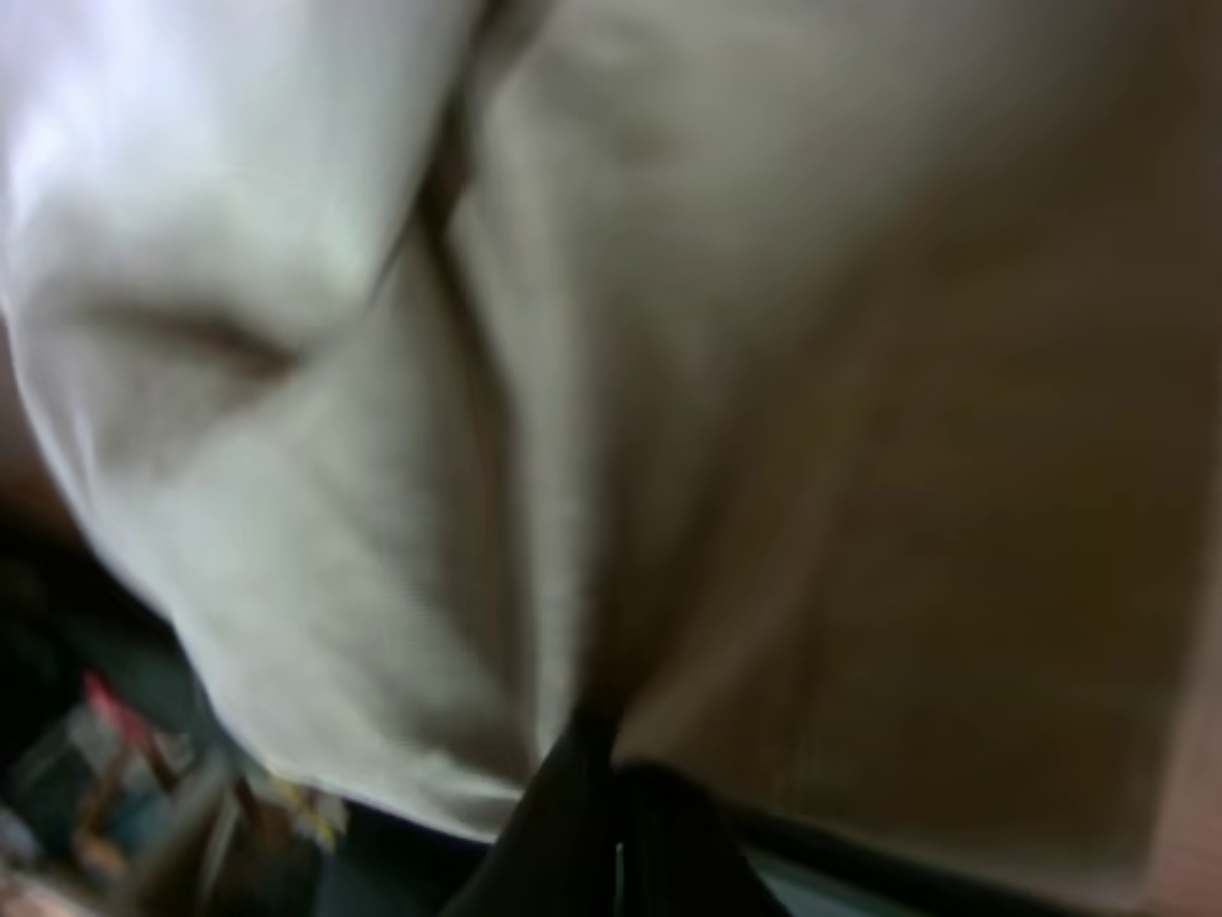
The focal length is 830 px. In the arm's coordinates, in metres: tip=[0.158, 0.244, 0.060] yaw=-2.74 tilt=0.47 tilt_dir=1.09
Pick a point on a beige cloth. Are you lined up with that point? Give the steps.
Beige cloth: at (701, 434)
Spot straight below the gripper: (751, 443)
Gap right in the image ≈ -0.008 m
Gap up in the image ≈ 0.000 m
Image right, in the arm's axes = (cos(yaw), sin(yaw)) = (cos(-2.74), sin(-2.74)) = (-0.920, -0.391)
Image up, in the arm's axes = (-sin(yaw), cos(yaw)) = (0.391, -0.920)
Move = gap right × image right + gap up × image up = -0.008 × (-0.920, -0.391) + 0.000 × (0.391, -0.920) = (0.007, 0.003) m
Target = tip + move = (0.158, 0.244) + (0.007, 0.003) = (0.165, 0.247) m
Length of the move = √(0.007² + 0.003²) = 0.008 m
Lined up (within 0.02 m)? 0.008 < 0.02, so yes
